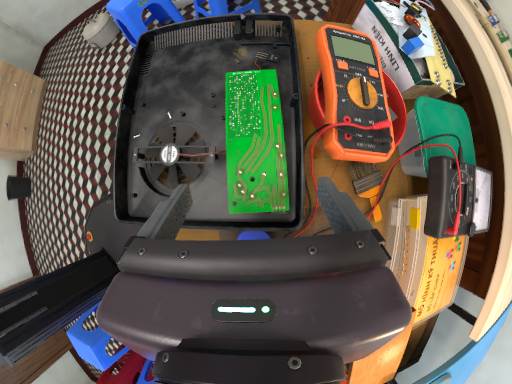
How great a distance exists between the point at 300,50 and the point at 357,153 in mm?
239

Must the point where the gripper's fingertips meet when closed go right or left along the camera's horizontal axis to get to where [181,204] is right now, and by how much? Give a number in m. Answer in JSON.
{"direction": "left", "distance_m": 0.055}

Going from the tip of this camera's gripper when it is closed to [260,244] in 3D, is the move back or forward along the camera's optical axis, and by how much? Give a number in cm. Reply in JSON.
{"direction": "back", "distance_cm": 9.0}

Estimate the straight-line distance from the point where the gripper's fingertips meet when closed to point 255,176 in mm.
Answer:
100

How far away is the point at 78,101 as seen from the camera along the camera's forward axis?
90.8cm

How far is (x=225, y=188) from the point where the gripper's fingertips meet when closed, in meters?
0.138

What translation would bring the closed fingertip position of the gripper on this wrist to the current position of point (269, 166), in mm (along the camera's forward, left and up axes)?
(98, -21, 33)

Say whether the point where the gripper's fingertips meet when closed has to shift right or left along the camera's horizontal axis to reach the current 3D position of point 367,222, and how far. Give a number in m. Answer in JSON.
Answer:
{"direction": "right", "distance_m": 0.067}

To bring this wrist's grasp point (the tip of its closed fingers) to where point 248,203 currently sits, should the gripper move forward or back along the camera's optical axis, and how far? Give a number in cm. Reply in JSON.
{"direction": "forward", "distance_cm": 9.6}

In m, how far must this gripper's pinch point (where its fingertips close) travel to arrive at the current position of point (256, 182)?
0.098

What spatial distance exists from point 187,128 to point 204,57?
0.148m

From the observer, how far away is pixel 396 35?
185 mm

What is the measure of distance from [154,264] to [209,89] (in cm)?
30.4

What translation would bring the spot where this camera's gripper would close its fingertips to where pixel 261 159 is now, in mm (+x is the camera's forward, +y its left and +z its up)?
(99, -10, 43)

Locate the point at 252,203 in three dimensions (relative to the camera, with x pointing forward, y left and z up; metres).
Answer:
(0.260, 0.005, -0.015)

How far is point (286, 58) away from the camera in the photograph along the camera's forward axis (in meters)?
0.284

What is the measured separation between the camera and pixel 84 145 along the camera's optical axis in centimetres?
91.6

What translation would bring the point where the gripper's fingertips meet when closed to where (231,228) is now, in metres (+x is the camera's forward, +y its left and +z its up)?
(0.095, 0.031, -0.051)

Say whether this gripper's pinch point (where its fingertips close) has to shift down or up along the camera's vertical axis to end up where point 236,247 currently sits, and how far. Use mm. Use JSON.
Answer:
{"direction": "down", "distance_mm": 23}

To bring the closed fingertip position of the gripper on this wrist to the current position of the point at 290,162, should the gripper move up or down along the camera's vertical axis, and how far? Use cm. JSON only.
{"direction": "up", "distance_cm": 4.4}
